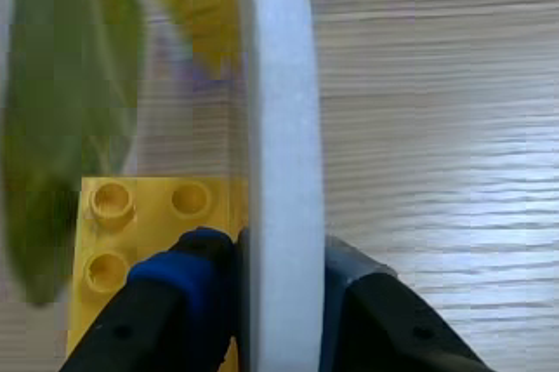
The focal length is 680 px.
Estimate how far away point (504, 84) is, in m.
0.222
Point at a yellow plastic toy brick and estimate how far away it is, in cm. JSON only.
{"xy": [132, 219], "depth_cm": 18.7}
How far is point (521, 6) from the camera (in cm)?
23.6
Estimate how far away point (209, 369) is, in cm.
13.9
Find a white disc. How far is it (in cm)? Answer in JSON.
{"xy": [283, 272], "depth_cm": 9.9}
